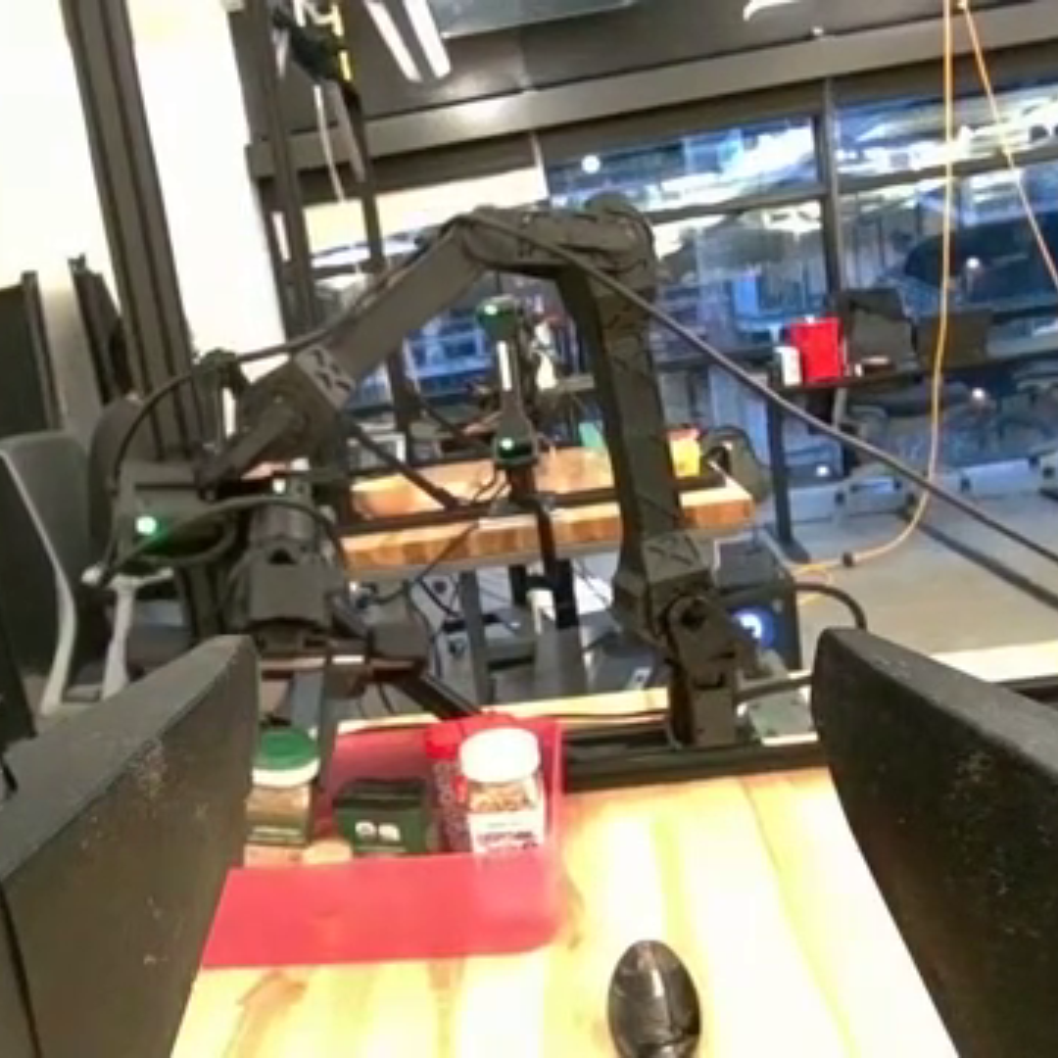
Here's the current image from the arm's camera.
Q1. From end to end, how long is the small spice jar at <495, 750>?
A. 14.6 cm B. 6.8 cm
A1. B

